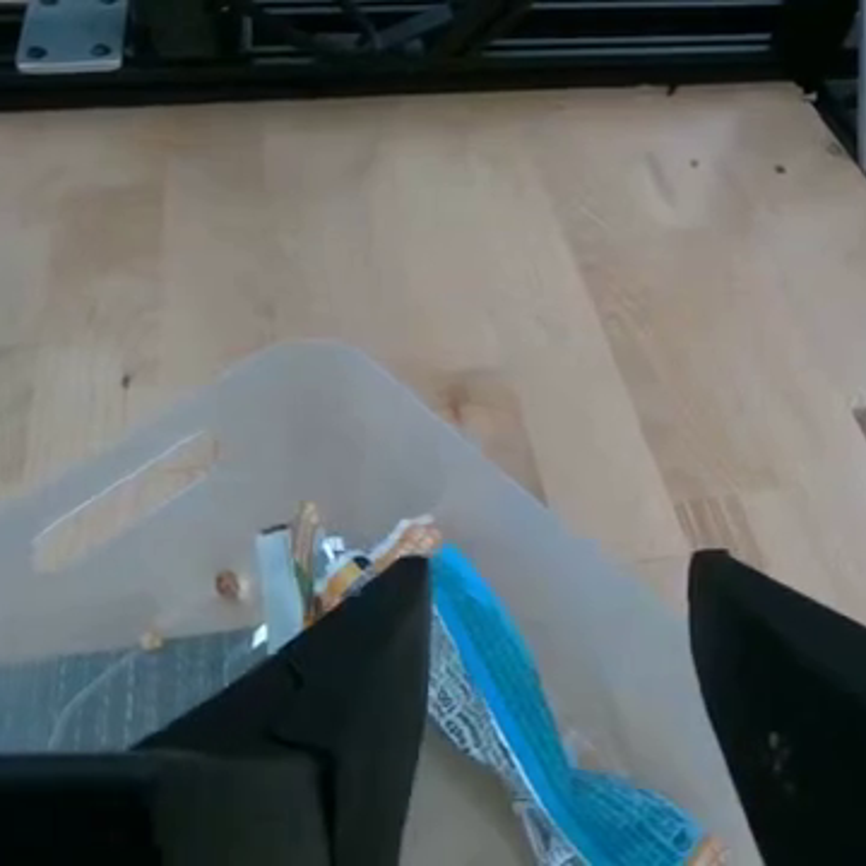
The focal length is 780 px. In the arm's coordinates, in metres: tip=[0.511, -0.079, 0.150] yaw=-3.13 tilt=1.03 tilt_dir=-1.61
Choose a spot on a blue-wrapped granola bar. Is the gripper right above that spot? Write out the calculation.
Blue-wrapped granola bar: at (513, 720)
Where the gripper would land: (473, 824)
Offset right in the picture ≈ 0.007 m
Offset up in the picture ≈ 0.017 m
Picture right, in the arm's axes = (cos(yaw), sin(yaw)) = (cos(-3.13), sin(-3.13)) = (-1.000, -0.012)
Picture up, in the arm's axes = (-sin(yaw), cos(yaw)) = (0.012, -1.000)
Move = offset right · picture right + offset up · picture up = 0.007 · (-1.000, -0.012) + 0.017 · (0.012, -1.000) = (-0.007, -0.017) m
Target = tip + move = (0.511, -0.079) + (-0.007, -0.017) = (0.504, -0.096) m
Distance to move = √((-0.007)² + (-0.017)²) = 0.018 m
Lined up (within 0.02 m)? 0.018 < 0.02, so yes
